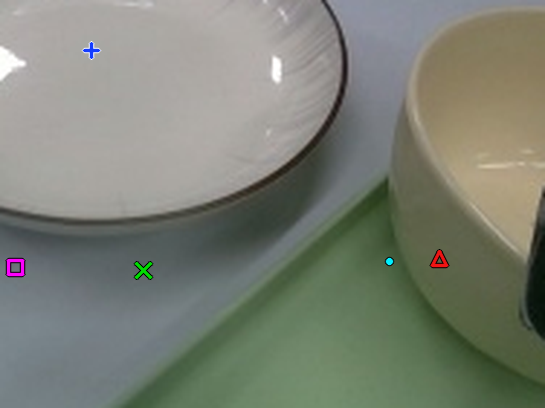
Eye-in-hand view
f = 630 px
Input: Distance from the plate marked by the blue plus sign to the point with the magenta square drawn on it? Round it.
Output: 0.10 metres
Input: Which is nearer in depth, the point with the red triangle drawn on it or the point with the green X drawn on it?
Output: the point with the red triangle drawn on it
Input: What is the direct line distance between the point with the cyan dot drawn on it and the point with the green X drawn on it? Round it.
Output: 0.08 metres
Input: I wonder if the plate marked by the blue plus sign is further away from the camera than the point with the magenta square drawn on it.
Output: yes
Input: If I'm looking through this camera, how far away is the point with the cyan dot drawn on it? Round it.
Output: 0.22 metres
